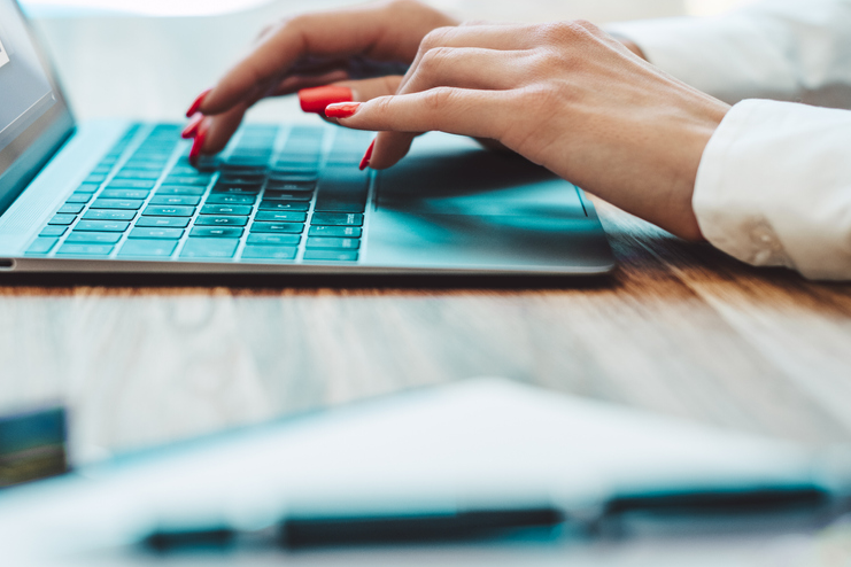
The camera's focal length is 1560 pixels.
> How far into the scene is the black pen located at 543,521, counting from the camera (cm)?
30.3cm.
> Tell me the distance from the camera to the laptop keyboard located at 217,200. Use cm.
48.9cm.
